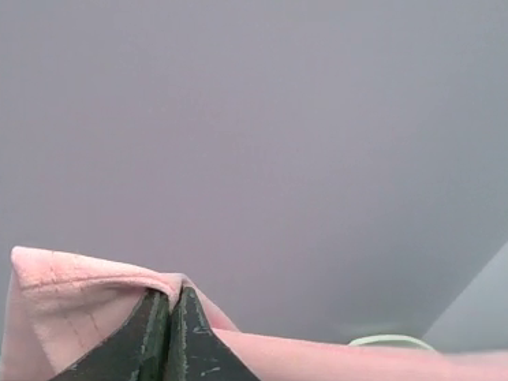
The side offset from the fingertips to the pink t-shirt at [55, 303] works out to 3.2 centimetres to the left.
